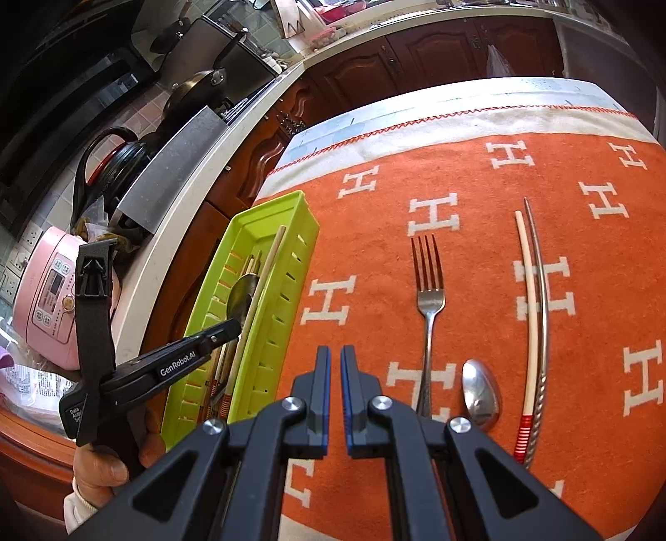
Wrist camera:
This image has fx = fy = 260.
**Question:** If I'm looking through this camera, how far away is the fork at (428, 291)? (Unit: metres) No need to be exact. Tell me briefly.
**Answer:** From the lens, the fork at (428, 291) is about 0.17 m away.

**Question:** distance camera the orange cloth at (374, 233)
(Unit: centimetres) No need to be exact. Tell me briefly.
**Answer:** From the lens, the orange cloth at (374, 233) is about 23 cm away.

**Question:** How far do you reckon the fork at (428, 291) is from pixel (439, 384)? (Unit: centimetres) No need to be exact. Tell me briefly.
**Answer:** The distance from the fork at (428, 291) to pixel (439, 384) is 7 cm.

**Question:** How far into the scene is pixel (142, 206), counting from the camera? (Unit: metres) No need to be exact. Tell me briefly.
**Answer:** Relative to the camera, pixel (142, 206) sits at a depth of 0.32 m.

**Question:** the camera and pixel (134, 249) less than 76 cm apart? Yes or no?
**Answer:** yes

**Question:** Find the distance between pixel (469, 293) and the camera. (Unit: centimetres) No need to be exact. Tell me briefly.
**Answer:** The distance from the camera to pixel (469, 293) is 16 cm.

